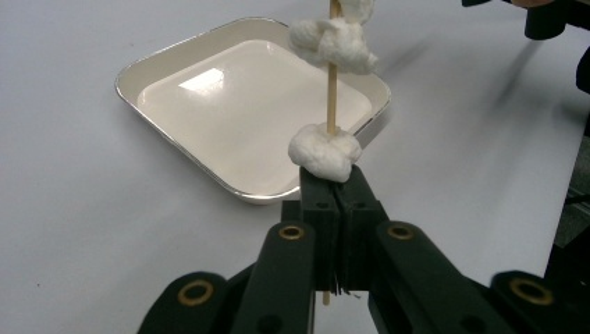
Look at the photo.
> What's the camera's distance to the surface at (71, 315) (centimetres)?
I'd say 12.7 cm.
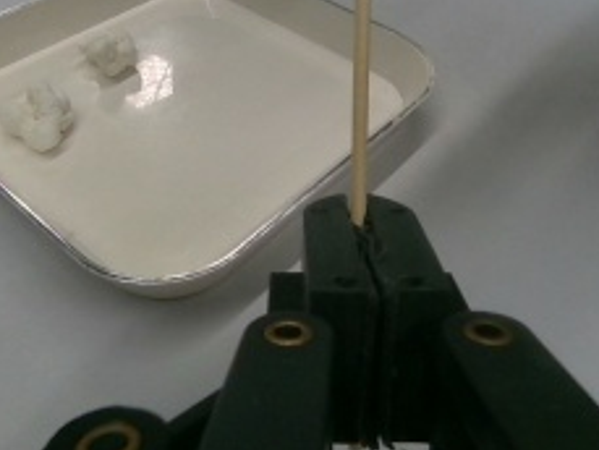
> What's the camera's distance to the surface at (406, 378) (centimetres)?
I'd say 7.9 cm.
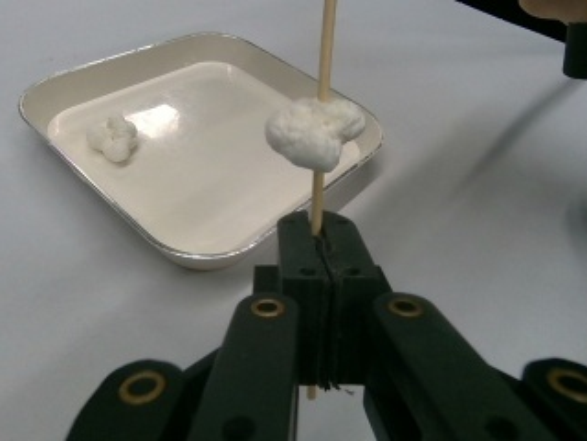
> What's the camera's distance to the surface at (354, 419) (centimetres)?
I'd say 13.7 cm.
